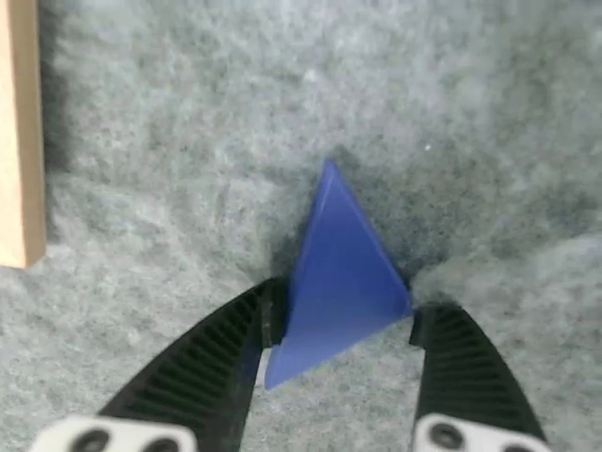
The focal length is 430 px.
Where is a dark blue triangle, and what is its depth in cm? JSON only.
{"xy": [339, 265], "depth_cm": 10.7}
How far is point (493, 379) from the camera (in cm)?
8.8
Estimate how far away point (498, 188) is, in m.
0.104
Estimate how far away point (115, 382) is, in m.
0.138
